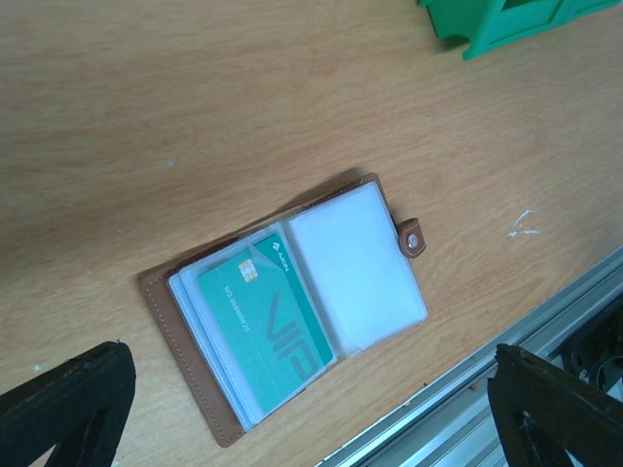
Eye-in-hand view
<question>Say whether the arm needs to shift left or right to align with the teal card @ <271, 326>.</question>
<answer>left</answer>
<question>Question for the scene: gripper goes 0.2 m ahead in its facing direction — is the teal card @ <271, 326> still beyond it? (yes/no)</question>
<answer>no</answer>
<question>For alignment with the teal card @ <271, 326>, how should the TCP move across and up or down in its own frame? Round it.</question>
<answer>left 2 cm, down 7 cm</answer>
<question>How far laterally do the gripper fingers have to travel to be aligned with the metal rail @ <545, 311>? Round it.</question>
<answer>right 22 cm</answer>
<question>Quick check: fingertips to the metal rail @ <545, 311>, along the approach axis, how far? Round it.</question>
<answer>roughly 22 cm</answer>
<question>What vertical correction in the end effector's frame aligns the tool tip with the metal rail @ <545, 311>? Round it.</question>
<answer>down 15 cm</answer>
